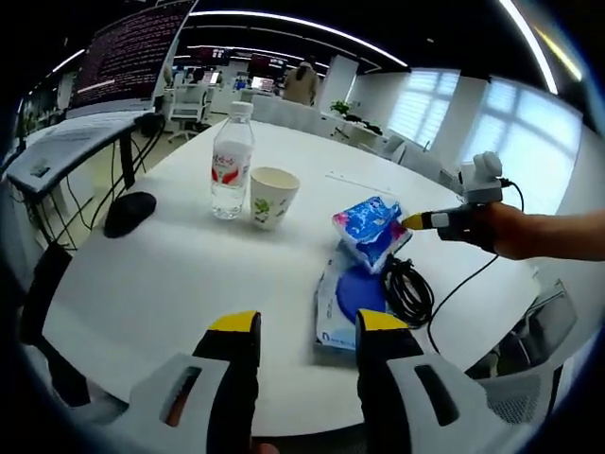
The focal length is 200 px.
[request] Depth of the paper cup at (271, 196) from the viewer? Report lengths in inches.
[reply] 10.4
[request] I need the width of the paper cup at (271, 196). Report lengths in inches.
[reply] 2.4
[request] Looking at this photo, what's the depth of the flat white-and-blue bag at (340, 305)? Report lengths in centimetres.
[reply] 22.5
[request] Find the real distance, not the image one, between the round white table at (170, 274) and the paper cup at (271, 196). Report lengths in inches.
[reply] 6.5
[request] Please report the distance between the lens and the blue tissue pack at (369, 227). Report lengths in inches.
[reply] 11.6
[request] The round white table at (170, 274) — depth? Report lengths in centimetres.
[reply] 18.7
